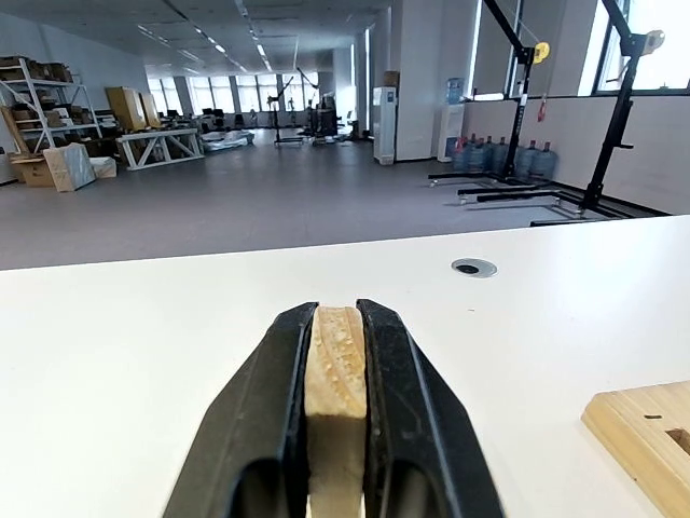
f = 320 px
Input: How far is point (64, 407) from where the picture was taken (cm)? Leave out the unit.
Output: 24.3
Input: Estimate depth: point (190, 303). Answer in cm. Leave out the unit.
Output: 36.5
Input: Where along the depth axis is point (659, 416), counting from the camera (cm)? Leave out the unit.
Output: 20.4
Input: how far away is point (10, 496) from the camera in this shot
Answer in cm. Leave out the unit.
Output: 18.3
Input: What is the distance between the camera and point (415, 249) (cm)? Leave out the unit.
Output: 47.8
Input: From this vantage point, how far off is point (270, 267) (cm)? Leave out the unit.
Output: 43.8
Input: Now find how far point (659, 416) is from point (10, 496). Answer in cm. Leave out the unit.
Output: 39.6
